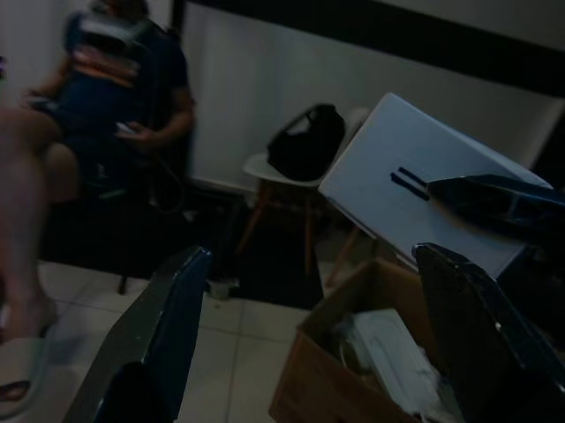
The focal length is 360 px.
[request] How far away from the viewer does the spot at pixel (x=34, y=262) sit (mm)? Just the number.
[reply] 859
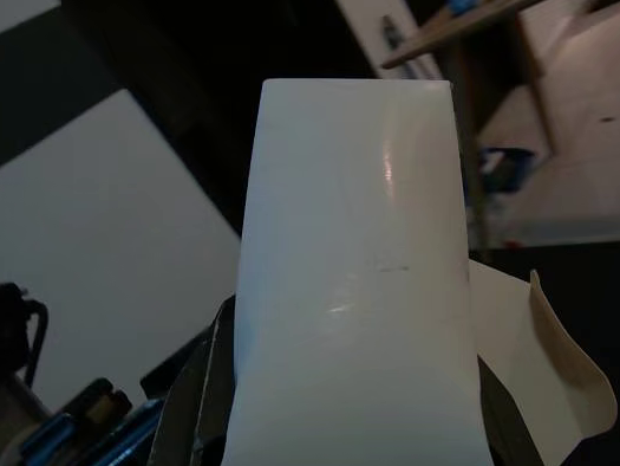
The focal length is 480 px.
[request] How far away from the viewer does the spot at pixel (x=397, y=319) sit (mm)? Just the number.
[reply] 71
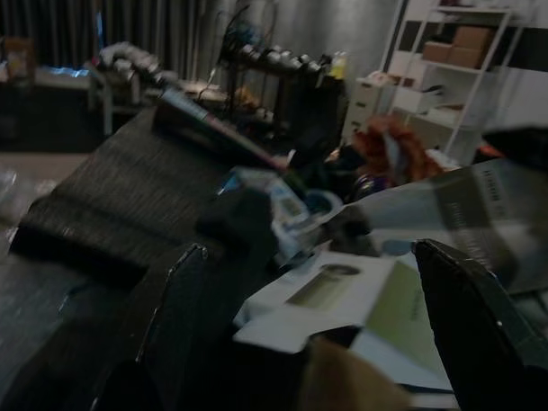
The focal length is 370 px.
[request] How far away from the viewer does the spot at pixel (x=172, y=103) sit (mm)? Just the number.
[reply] 385
